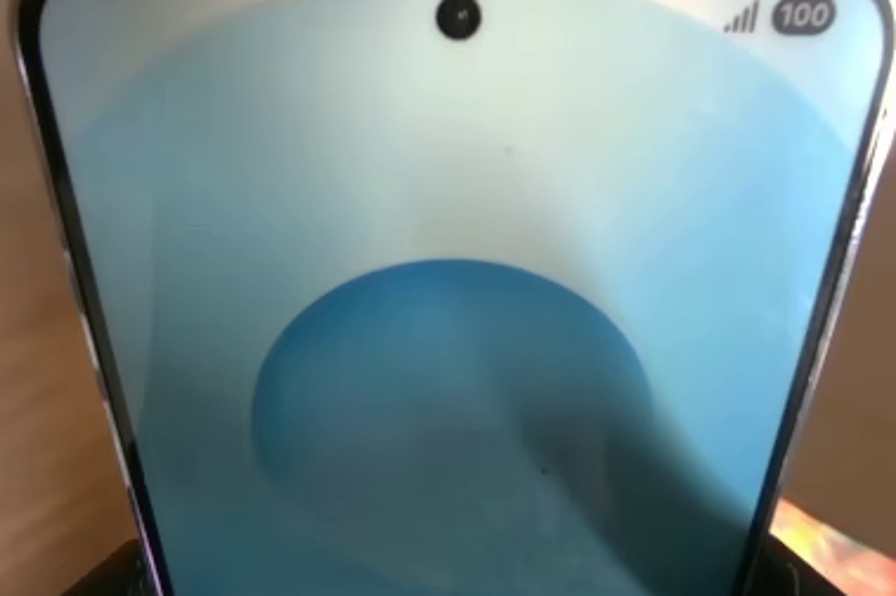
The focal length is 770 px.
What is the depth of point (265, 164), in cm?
7.2
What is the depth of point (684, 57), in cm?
6.6
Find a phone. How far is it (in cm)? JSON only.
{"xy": [464, 166], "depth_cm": 7.1}
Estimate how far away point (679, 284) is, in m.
0.08
